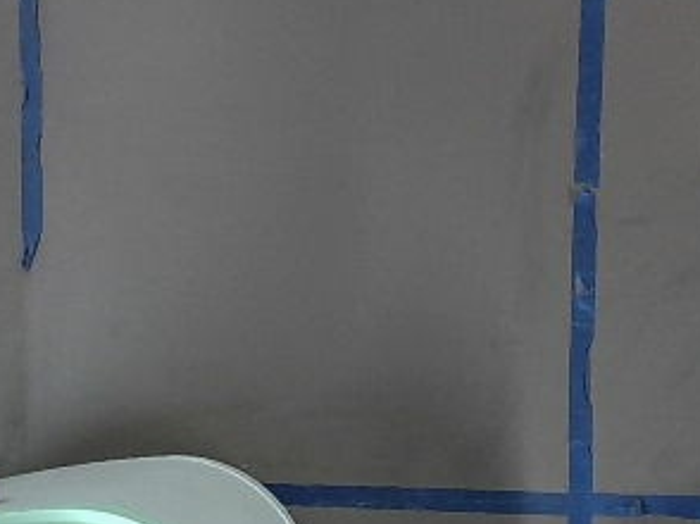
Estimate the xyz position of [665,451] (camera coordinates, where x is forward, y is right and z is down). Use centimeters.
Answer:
(46.6, 13.3, 8.0)

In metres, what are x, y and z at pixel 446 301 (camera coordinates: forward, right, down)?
(0.479, 0.041, 0.017)

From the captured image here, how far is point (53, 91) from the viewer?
50.4 cm

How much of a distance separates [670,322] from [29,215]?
0.936ft

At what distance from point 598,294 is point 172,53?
0.696ft

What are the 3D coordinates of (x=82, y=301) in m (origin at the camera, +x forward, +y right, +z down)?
(0.500, -0.121, 0.018)

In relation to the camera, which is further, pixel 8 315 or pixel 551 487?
pixel 8 315

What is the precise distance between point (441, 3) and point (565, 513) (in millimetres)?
223

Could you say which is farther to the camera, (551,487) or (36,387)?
(36,387)

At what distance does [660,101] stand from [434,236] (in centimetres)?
10.7

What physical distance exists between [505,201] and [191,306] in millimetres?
145

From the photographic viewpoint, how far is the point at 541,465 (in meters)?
0.472

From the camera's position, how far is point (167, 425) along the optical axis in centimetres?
49.4

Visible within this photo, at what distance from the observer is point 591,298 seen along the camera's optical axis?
0.471m

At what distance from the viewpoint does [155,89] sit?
0.498 metres

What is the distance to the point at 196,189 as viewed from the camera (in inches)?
19.46

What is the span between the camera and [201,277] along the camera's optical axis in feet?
1.618

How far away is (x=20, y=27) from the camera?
506mm

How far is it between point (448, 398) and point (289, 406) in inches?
2.77

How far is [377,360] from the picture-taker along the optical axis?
0.482 metres
